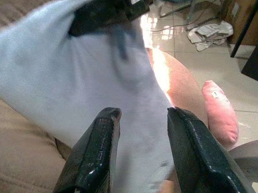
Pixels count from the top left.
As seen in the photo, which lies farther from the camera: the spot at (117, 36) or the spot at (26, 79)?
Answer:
It's the spot at (117, 36).
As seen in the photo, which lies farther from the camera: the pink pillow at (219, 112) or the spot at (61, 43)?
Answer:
It's the pink pillow at (219, 112).
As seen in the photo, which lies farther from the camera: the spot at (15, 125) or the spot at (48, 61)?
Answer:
It's the spot at (15, 125).
